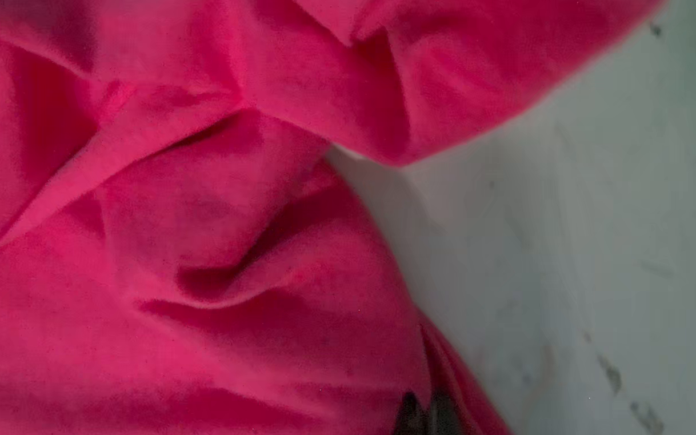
- proximity winner pixel (x=542, y=386) vs pixel (x=76, y=348): pixel (x=542, y=386)
- depth of pixel (x=19, y=403): 12 centimeters
- pixel (x=615, y=377) camera distance: 9 centimeters
- depth at pixel (x=518, y=231): 9 centimeters
- pixel (x=262, y=296) observed depth: 11 centimeters
- pixel (x=358, y=352) z-depth: 10 centimeters
